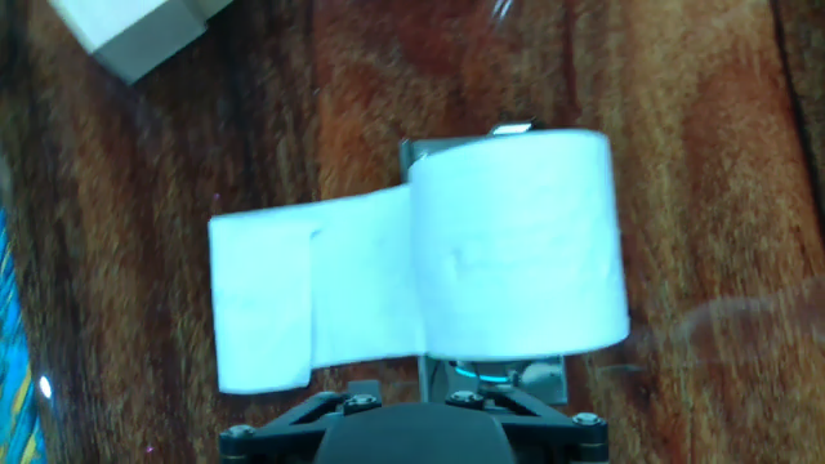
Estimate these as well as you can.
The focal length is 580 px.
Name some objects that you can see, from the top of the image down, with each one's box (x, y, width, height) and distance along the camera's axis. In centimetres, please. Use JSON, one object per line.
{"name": "white box", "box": [50, 0, 181, 84], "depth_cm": 33.6}
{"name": "metallic electronic device", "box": [400, 121, 167, 285], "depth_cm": 38.9}
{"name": "white toilet paper roll", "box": [410, 130, 219, 231], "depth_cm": 28.2}
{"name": "blue yellow woven fabric", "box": [0, 211, 46, 253], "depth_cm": 36.2}

